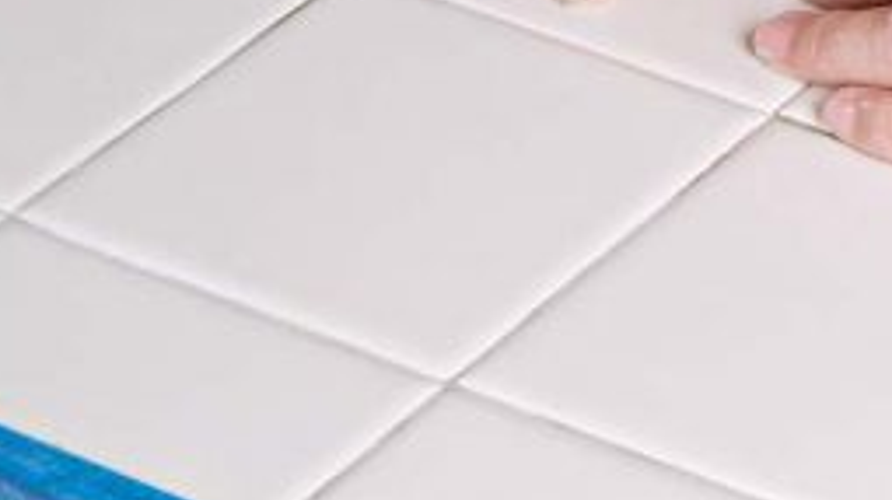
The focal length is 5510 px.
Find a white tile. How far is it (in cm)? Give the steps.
Position in the image: (397, 173)
Edge pixels: (33, 208), (746, 124)
Apparent size = sqrt((746 - 33)^2 + (208 - 124)^2) = 718 px
True size ≈ 15.0 cm
Depth = focal length * true size / apparent size = 5510 * 15.0 / 718 = 115.1 cm
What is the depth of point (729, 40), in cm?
119.5
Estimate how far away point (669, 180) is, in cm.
115.2
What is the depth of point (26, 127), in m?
1.163
